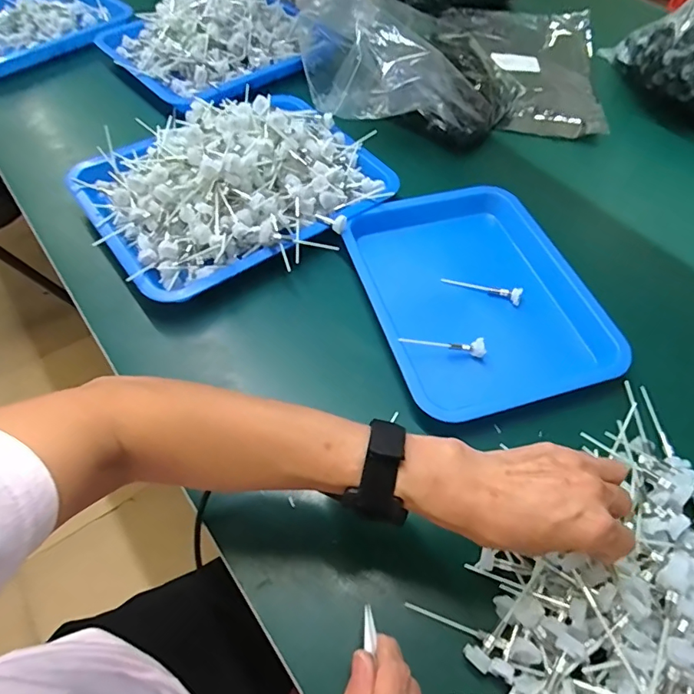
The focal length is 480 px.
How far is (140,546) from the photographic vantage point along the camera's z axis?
3.710 feet

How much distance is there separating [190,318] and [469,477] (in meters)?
0.342

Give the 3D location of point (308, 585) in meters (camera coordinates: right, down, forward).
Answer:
(-0.029, 0.180, 0.360)

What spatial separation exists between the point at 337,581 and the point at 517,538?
151 millimetres

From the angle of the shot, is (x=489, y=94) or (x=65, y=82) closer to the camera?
(x=489, y=94)

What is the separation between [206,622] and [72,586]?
2.584 ft

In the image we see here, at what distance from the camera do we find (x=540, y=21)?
911mm

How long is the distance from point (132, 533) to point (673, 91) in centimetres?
138.1

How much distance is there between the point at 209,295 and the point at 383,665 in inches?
14.44

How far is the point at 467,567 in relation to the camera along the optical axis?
1.214 ft

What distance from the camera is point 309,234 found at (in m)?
0.530

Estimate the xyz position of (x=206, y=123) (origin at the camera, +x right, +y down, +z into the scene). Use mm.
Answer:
(-159, -253, 540)

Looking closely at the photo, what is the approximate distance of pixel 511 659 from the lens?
0.327 m

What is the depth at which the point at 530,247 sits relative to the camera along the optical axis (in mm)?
574

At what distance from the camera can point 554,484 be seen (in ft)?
0.943

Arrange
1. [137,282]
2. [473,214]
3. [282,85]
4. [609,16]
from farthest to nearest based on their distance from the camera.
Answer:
[609,16], [282,85], [473,214], [137,282]

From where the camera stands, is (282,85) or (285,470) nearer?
(285,470)

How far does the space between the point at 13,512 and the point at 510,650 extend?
1.038ft

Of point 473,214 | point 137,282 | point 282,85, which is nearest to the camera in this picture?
point 137,282

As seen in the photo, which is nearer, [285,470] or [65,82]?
[285,470]

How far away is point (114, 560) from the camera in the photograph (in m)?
1.104

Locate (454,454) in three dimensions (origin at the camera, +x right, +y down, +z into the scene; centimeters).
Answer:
(6.7, 6.7, 29.8)

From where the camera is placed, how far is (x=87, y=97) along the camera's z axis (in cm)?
78.5
